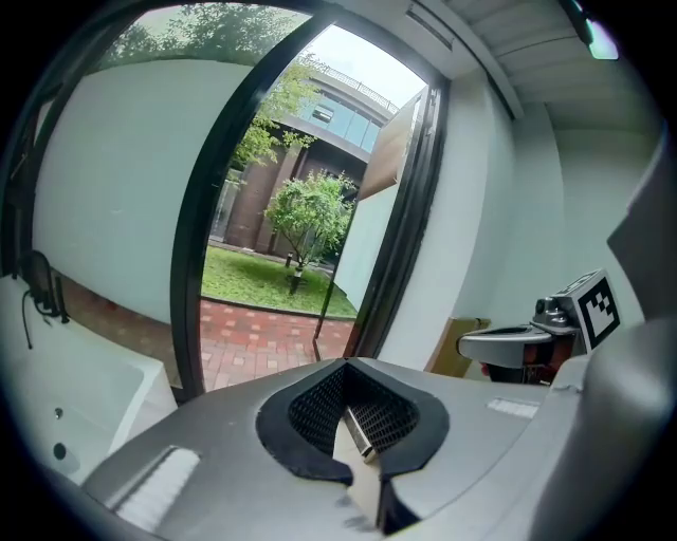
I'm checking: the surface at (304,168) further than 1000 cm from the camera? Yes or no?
No
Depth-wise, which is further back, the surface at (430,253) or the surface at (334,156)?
The surface at (334,156)
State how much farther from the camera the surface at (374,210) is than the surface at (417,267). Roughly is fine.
Approx. 32 cm
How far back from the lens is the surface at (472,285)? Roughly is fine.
Approx. 51 cm
